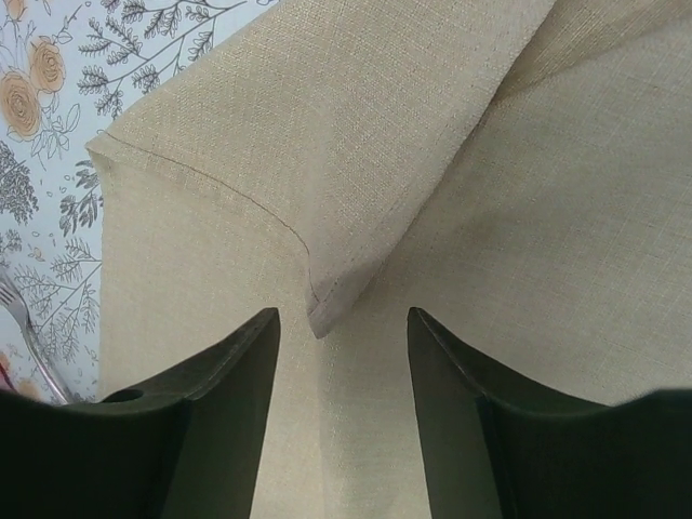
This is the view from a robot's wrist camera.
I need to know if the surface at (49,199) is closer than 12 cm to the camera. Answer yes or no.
No
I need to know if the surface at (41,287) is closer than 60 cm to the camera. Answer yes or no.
Yes
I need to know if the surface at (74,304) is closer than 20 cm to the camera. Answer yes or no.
No
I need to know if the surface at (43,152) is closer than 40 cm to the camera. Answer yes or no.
Yes
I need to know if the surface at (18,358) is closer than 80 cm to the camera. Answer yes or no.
Yes
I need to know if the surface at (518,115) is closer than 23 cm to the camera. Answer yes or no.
Yes
